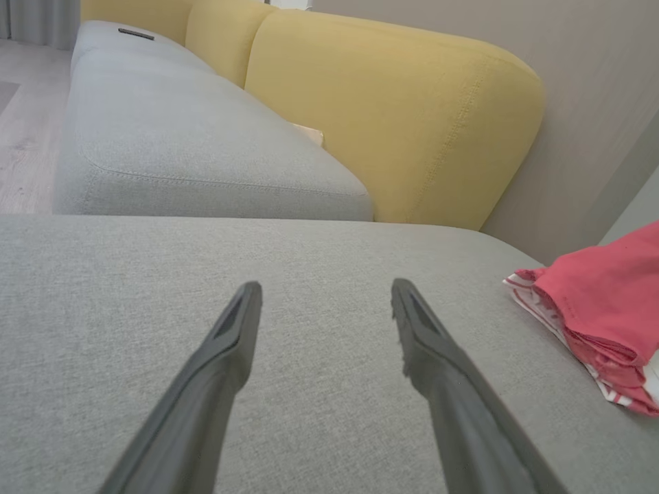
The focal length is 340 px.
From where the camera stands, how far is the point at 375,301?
27.9 cm

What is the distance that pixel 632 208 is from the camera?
733 mm

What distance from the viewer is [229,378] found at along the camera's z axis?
7.4 centimetres

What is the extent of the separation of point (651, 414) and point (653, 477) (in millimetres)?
66

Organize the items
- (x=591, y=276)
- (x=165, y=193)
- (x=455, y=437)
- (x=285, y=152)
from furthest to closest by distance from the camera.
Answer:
(x=285, y=152)
(x=165, y=193)
(x=591, y=276)
(x=455, y=437)

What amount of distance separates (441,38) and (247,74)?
970 mm

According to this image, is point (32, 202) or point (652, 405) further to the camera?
point (32, 202)

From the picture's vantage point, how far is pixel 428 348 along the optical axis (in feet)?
0.25

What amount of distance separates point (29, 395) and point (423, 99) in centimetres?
73.7

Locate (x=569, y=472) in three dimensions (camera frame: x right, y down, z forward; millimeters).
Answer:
(150, 141, 198)

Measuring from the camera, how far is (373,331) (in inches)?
9.68

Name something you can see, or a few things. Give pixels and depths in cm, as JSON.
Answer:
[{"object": "yellow padded backrest", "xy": [399, 116], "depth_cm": 73.9}]

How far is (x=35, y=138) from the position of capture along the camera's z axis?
3.849ft

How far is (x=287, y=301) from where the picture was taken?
0.24m

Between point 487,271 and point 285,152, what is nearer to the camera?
point 487,271

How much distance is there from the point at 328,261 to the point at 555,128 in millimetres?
736

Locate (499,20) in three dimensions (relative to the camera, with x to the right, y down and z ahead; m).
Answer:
(0.439, -0.588, 0.875)

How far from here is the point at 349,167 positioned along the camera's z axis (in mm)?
868
